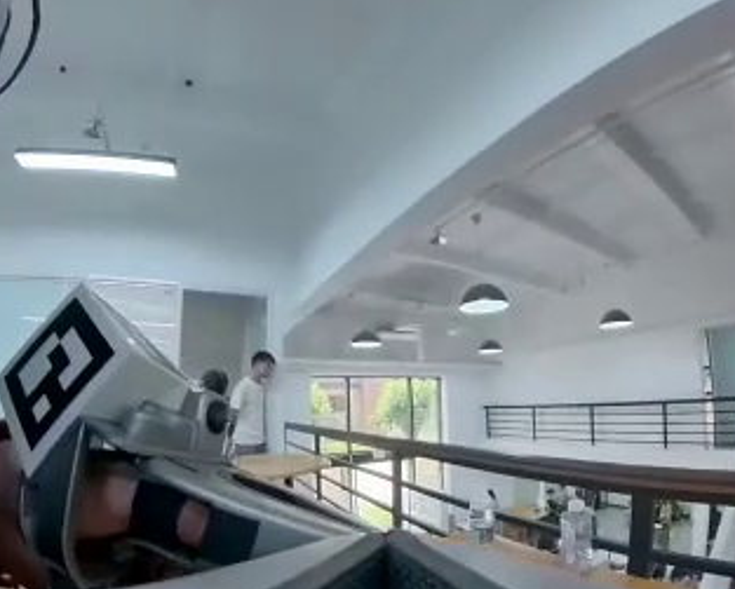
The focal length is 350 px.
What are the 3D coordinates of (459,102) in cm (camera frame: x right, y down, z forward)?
(38.3, -85.3, 148.4)

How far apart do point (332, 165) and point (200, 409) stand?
3.021m

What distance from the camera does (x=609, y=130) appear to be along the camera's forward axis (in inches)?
113.00

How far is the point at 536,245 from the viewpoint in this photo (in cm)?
490.2

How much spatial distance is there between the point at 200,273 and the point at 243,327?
0.869m

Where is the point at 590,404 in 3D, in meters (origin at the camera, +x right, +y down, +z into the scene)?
(3.751, 1.740, 5.098)

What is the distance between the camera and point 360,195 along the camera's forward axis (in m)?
2.336

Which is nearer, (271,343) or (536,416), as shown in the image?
(271,343)

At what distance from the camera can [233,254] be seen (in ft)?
11.540

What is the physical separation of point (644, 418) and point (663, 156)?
12.556ft

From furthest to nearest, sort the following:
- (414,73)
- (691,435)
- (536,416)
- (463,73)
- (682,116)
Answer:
(536,416) > (691,435) > (682,116) > (414,73) > (463,73)

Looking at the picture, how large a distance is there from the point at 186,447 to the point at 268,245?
369.6cm

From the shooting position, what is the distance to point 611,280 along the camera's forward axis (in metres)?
5.199

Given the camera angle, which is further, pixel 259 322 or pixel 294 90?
pixel 259 322

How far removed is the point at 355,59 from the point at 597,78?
2.109m

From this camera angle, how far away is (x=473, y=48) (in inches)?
57.29

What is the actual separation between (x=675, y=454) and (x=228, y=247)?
21.202 feet

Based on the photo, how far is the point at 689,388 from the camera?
12.866ft

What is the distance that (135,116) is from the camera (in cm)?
274.7

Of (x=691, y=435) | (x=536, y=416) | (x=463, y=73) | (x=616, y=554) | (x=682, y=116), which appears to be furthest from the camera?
(x=536, y=416)

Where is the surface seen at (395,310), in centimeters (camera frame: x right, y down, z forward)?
(51.2, 29.1, 648.8)

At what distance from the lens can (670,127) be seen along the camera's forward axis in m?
2.657
